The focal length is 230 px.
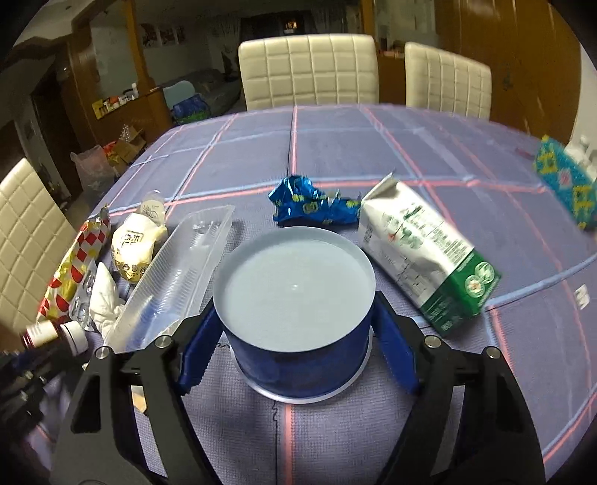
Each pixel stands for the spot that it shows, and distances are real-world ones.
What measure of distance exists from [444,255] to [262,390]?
0.400 ft

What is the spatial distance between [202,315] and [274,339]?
0.03 m

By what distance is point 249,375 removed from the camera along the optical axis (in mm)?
102

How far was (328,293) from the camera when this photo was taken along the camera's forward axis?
9.5cm

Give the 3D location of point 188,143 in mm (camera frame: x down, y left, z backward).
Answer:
(-194, 223, -399)

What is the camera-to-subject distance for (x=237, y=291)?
97 mm

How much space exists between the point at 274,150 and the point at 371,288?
27.8 centimetres

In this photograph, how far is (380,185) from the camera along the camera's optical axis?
14.2 cm

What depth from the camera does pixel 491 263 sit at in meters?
0.15

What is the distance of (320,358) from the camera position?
0.08 m

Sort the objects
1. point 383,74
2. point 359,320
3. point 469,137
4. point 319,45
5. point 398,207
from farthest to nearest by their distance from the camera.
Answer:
point 383,74
point 319,45
point 469,137
point 398,207
point 359,320

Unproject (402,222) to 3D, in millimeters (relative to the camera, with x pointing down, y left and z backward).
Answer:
(-10, -62, -127)

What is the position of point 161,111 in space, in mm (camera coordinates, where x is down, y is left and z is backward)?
(-1227, 1309, -1662)

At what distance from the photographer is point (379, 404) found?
102mm

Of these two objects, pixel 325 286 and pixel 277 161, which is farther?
pixel 277 161

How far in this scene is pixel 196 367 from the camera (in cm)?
7.0

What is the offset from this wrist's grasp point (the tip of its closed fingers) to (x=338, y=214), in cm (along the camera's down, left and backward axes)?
(-5.7, -3.2, -5.9)

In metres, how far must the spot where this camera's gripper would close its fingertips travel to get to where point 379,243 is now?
0.06

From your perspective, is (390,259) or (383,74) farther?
(383,74)

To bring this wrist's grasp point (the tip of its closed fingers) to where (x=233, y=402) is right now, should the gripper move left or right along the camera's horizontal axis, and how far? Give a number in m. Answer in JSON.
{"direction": "left", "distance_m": 0.040}

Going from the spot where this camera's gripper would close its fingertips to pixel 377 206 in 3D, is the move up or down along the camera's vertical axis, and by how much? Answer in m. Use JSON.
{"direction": "up", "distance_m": 0.058}

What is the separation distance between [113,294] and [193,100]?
2709mm

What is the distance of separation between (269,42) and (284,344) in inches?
27.18

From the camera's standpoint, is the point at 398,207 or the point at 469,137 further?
the point at 469,137

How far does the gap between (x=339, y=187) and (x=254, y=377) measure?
0.661ft

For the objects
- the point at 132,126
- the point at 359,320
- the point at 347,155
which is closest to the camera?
the point at 359,320

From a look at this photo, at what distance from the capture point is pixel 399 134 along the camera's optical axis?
13.50 inches
